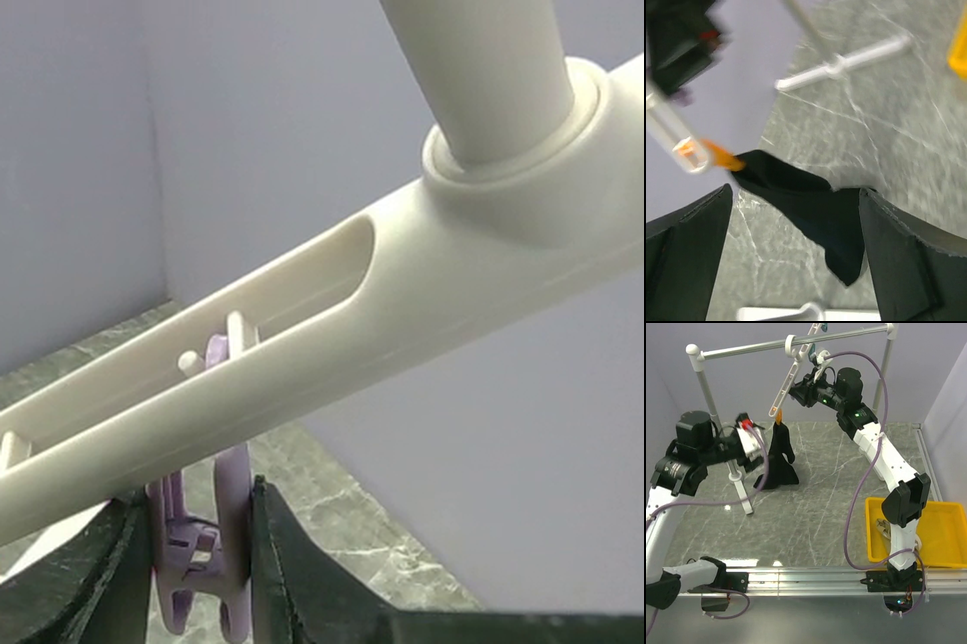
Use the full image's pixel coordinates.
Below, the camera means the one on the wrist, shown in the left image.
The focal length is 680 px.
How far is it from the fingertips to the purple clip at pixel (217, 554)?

approx 16 mm

